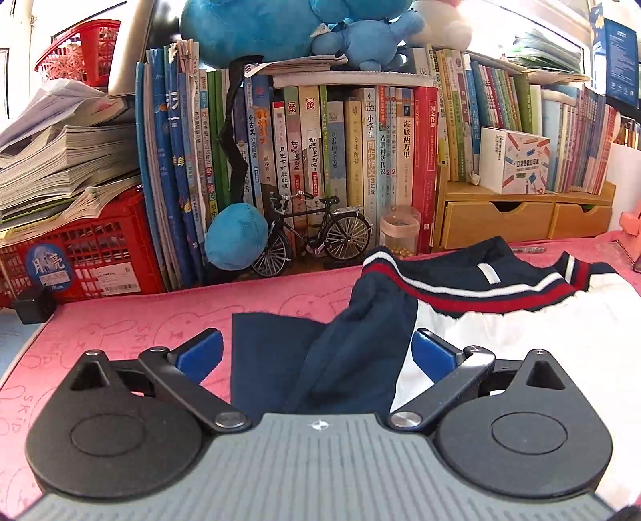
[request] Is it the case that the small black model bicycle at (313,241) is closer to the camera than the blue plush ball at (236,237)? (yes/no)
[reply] no
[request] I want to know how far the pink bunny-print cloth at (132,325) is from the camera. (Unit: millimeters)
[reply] 279 millimeters
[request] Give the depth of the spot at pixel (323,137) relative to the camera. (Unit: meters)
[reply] 0.344 meters
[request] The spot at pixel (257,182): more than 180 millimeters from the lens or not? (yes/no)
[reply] yes
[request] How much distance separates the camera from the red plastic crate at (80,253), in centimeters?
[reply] 28.8 centimeters
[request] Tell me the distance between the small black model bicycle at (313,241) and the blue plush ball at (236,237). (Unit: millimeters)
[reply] 109 millimeters
